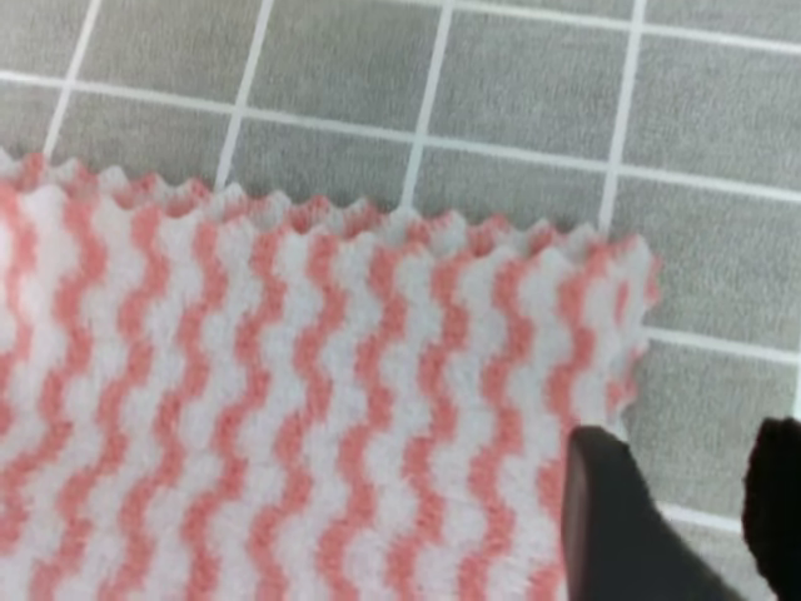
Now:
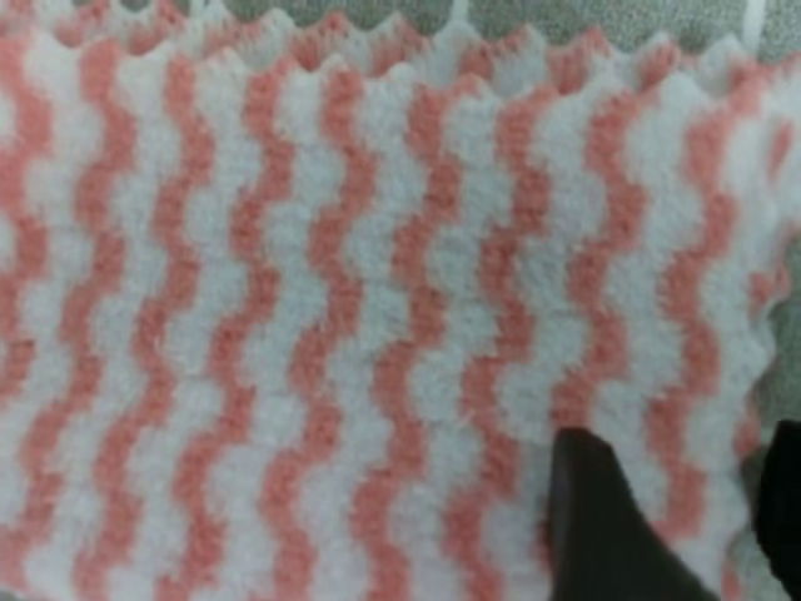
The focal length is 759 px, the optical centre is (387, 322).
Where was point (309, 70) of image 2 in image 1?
[300, 233]
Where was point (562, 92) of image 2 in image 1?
[476, 255]
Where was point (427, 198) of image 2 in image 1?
[382, 324]
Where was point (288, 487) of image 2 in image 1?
[269, 532]
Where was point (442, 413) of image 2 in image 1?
[388, 478]
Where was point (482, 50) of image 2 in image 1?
[422, 226]
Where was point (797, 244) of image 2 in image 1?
[640, 364]
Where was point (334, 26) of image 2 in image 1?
[319, 205]
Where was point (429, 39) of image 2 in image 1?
[386, 216]
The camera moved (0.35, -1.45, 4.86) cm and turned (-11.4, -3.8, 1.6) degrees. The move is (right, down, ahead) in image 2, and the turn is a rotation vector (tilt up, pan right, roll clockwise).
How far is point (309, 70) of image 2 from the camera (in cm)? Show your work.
Match in image 1: (300, 233)
Lens distortion: small
With the camera's turn undone = (300, 233) rotated by (11.4, 3.8, -1.6) degrees = (343, 77)
Parallax in x = 343 − 309 = 34 px
Pixels from centre = 343 − 387 = -44 px
Depth = (focal length × move right − pixels from centre × move ahead) ÷ parallax = (759 × 0.35 − (-44) × 4.86) ÷ 34 = (265.65 − (-213.84)) ÷ 34 = 479.49 ÷ 34 = 14.1 cm
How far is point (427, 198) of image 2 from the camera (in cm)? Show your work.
Match in image 1: (382, 324)
Lens distortion: small
With the camera's turn undone = (382, 324) rotated by (11.4, 3.8, -1.6) degrees = (431, 170)
Parallax in y = 170 − 198 = -28 px
Pixels from centre = 170 − 322 = -152 px
Depth = (focal length × move down − pixels from centre × move ahead) ÷ parallax = (759 × (-1.45) − (-152) × 4.86) ÷ (-28) = (-1100.55 − (-738.72)) ÷ (-28) = -361.83 ÷ (-28) = 12.9 cm
